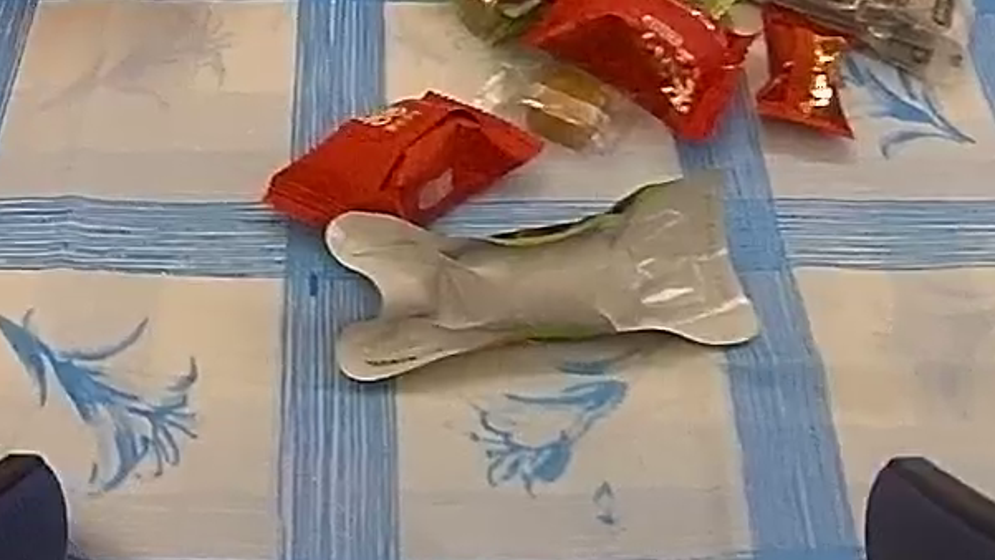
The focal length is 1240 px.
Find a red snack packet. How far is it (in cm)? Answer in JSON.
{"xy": [411, 161], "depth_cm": 33.8}
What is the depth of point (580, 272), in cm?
32.2
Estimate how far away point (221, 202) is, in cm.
35.6
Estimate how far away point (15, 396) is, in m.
0.31
